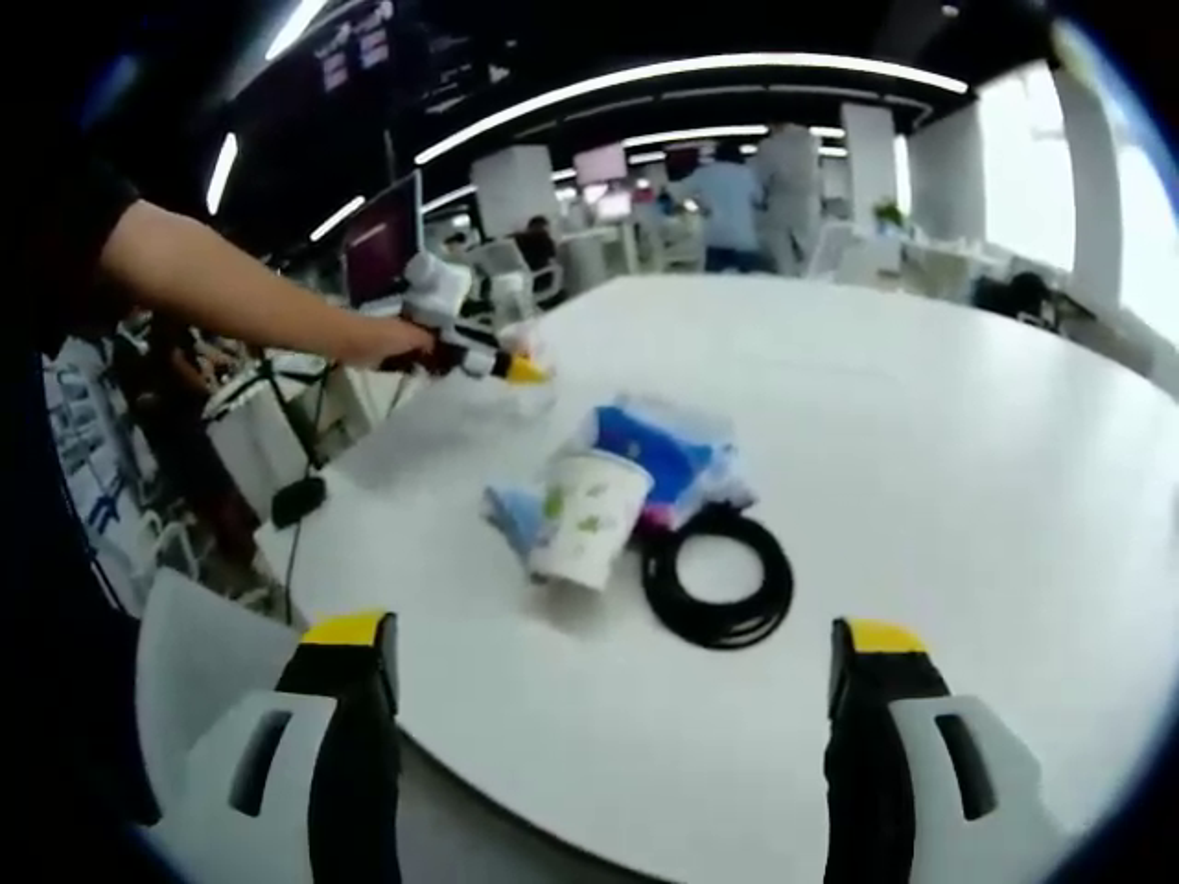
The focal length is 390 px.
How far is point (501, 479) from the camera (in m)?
0.387
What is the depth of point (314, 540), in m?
0.348
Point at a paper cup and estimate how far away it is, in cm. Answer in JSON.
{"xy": [595, 498], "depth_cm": 23.6}
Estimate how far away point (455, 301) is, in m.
0.369
